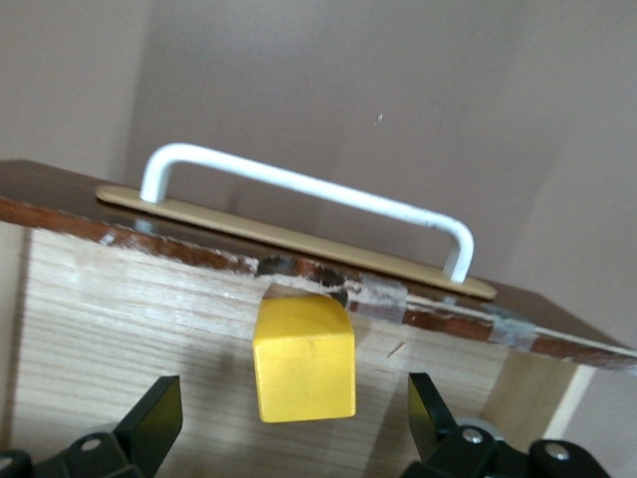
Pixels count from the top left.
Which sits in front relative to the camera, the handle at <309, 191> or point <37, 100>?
the handle at <309, 191>
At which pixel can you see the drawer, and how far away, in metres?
<118, 320>, 0.225m
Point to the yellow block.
<305, 360>
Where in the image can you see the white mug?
I don't see a white mug.
